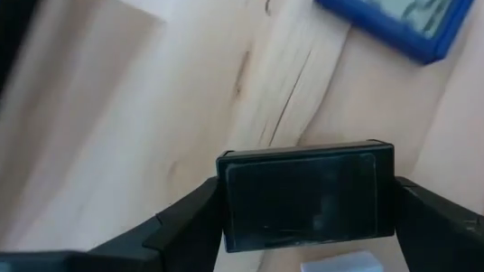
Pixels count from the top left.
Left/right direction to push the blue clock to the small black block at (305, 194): left.
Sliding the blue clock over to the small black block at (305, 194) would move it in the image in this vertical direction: down.
